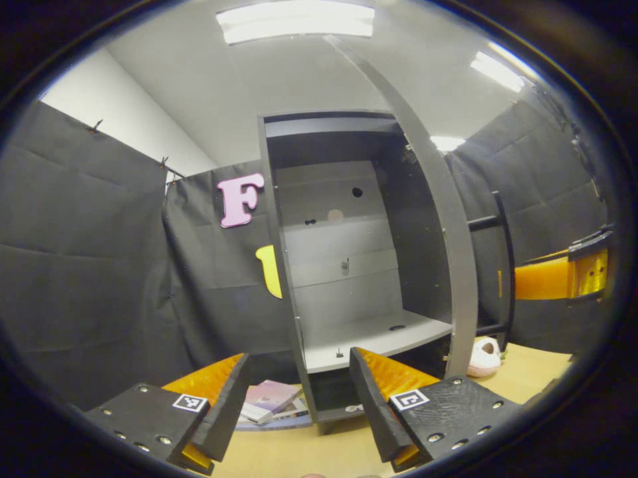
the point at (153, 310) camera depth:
0.703 meters
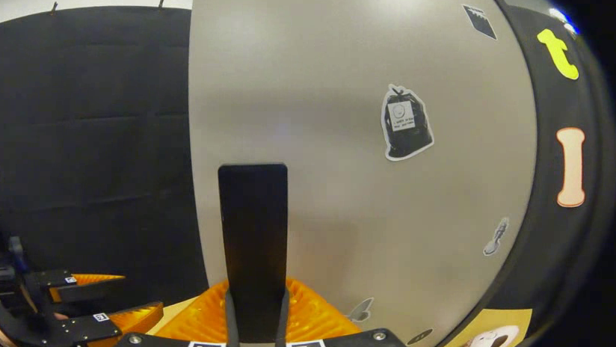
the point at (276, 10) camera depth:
0.113 meters
